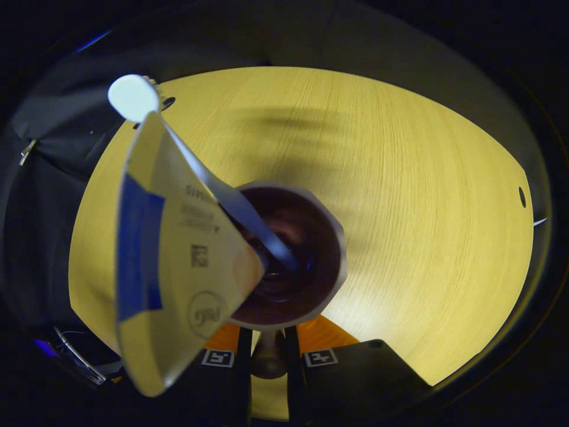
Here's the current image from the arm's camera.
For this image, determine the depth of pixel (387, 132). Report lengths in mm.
223
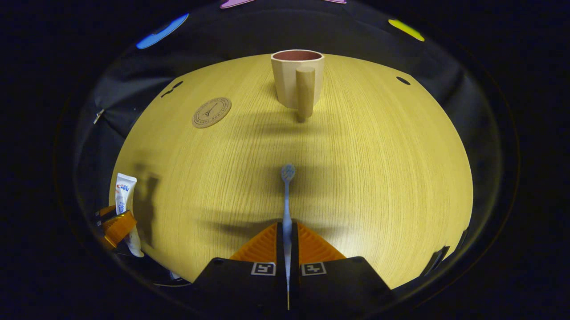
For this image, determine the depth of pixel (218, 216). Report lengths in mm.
158
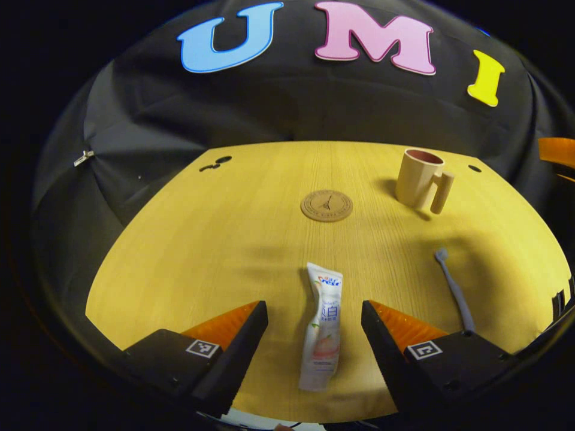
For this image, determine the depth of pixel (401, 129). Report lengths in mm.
479
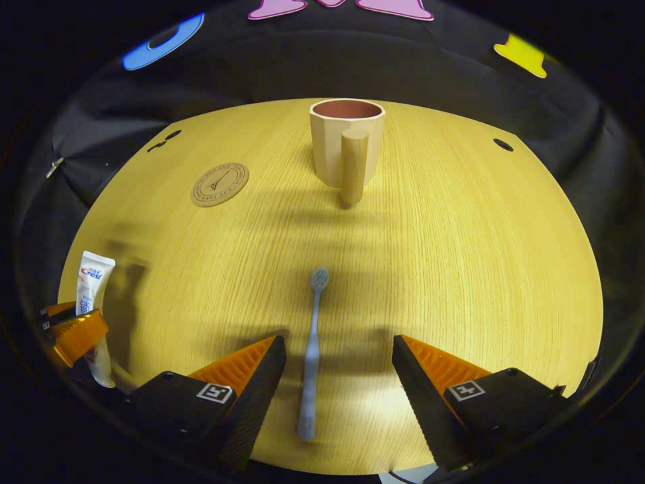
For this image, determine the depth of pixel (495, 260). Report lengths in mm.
179
